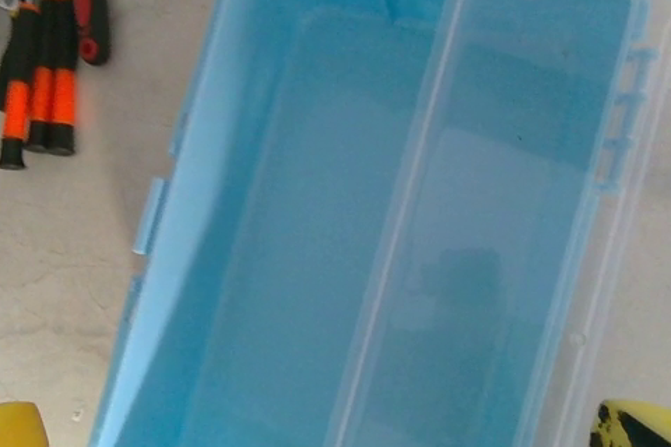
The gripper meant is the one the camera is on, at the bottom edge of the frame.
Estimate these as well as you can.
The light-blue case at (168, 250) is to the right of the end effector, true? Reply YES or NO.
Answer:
NO
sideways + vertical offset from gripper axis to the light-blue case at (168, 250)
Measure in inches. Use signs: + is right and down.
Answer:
-2.3, 1.4
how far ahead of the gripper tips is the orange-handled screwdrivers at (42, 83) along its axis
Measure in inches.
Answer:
9.7
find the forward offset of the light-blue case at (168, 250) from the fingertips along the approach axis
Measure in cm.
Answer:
12.9
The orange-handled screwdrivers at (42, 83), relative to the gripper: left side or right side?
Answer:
left
